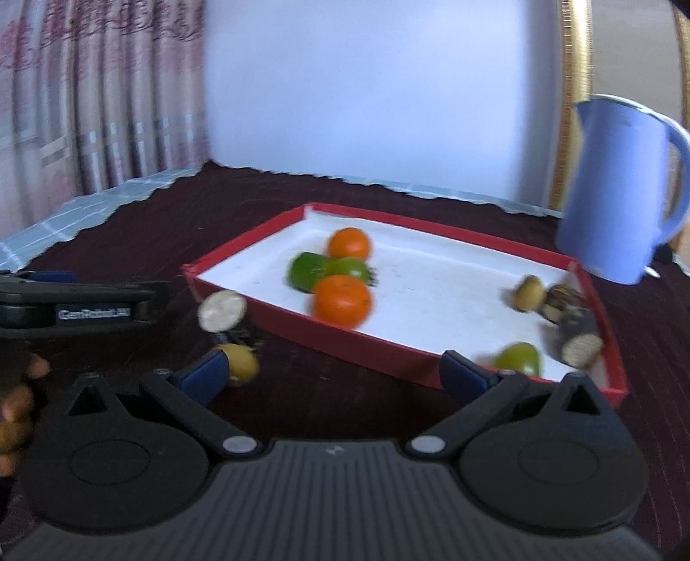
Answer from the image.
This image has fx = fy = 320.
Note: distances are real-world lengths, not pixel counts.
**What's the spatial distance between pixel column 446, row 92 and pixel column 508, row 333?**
It's about 74.7 cm.

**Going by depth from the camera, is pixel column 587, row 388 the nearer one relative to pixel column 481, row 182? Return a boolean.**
True

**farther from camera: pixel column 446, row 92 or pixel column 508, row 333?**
Pixel column 446, row 92, by depth.

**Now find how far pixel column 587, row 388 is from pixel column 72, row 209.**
Looks like 84.8 cm.

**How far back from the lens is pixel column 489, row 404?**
Approximately 6.9 cm.

